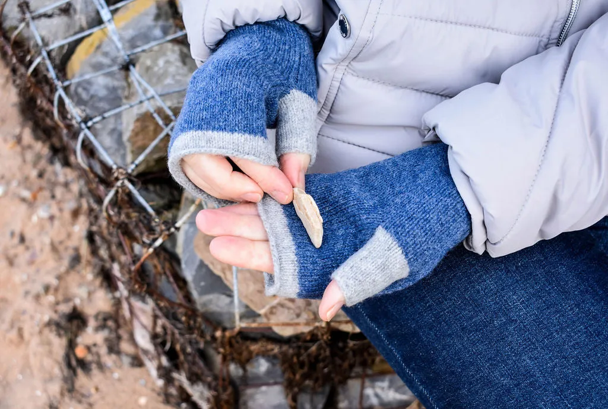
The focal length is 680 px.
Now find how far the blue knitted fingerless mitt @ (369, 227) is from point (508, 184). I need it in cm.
11.9 cm
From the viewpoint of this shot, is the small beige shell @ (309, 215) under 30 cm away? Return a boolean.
false
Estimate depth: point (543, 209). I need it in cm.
56.5 cm
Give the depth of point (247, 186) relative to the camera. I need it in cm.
57.7 cm
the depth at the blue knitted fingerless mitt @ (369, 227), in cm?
58.5 cm
